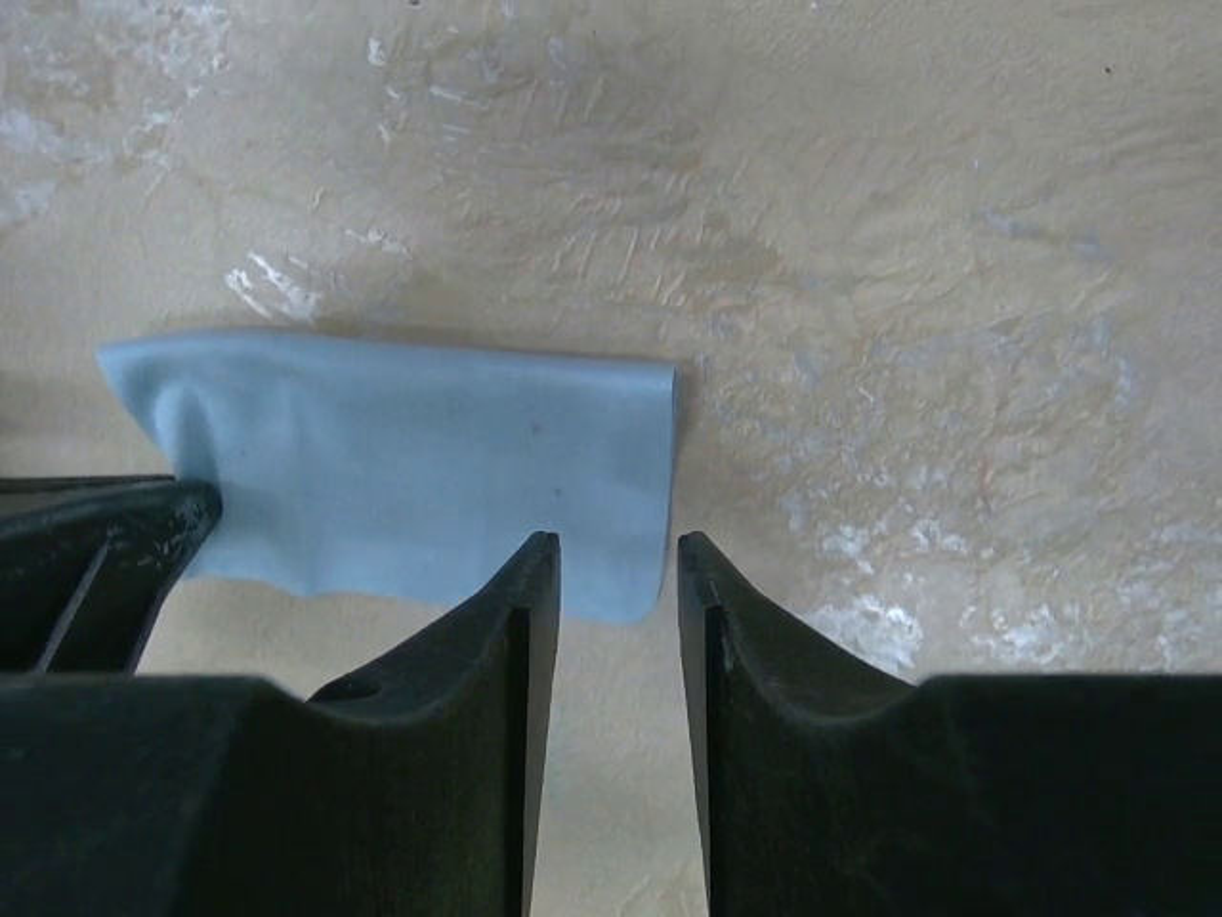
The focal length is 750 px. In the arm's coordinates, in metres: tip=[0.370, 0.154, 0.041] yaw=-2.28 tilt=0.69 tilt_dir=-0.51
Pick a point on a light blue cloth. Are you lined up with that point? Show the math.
Light blue cloth: at (379, 469)
Where the gripper would land if lowered vertically: (637, 513)
Gap right in the image ≈ -0.063 m
Gap up in the image ≈ 0.009 m
Image right, in the arm's axes = (cos(yaw), sin(yaw)) = (cos(-2.28), sin(-2.28)) = (-0.651, -0.759)
Image up, in the arm's axes = (-sin(yaw), cos(yaw)) = (0.759, -0.651)
Move = gap right × image right + gap up × image up = -0.063 × (-0.651, -0.759) + 0.009 × (0.759, -0.651) = (0.048, 0.042) m
Target = tip + move = (0.370, 0.154) + (0.048, 0.042) = (0.418, 0.196) m
Length of the move = √(0.048² + 0.042²) = 0.064 m
Lined up (within 0.02 m)? 0.064 ≥ 0.02, so no
